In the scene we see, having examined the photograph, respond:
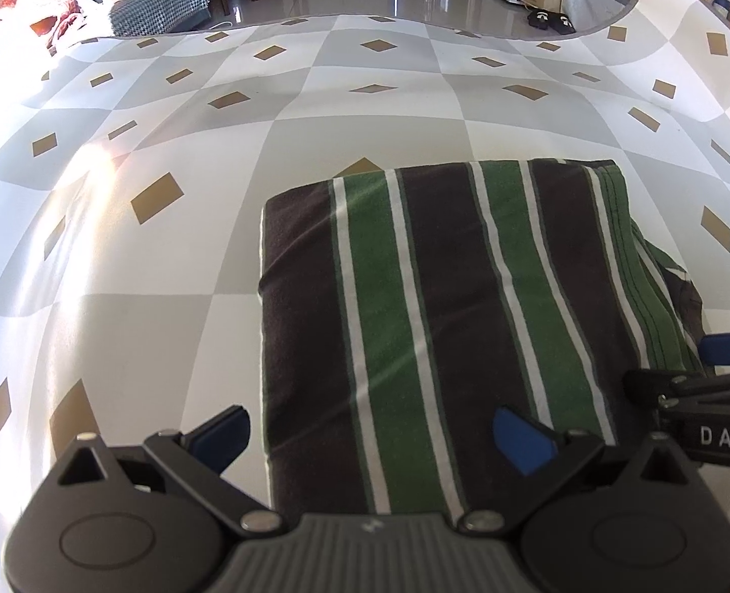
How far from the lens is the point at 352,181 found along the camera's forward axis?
20.2cm

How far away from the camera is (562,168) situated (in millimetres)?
200

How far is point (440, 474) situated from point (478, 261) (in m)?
0.107

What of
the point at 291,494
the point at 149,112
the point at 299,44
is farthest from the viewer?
the point at 299,44

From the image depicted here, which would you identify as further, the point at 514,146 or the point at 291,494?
the point at 514,146

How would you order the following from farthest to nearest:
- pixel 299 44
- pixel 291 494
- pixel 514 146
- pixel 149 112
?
pixel 299 44, pixel 149 112, pixel 514 146, pixel 291 494

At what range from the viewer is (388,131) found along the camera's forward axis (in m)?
0.303

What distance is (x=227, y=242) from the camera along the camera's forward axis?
24.1cm

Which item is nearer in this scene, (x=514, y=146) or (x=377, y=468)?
(x=377, y=468)

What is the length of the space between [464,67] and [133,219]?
0.470 m

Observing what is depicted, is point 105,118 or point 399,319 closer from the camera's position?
point 399,319

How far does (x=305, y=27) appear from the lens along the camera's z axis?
57.0 cm

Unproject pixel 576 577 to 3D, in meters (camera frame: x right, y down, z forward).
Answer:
(0.032, 0.042, 0.038)

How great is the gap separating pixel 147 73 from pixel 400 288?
2.211ft

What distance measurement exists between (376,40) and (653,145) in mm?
434

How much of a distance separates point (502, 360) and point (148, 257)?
0.239m

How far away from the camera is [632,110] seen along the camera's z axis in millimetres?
357

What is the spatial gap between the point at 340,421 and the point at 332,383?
1.8 centimetres

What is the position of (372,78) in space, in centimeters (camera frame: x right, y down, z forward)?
(0.8, -27.5, 41.7)

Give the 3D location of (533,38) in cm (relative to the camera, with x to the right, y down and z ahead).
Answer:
(36.5, -57.9, 62.9)

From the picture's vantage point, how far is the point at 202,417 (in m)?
0.173

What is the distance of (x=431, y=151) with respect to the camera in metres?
0.286

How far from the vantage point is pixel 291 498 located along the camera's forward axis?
0.457ft
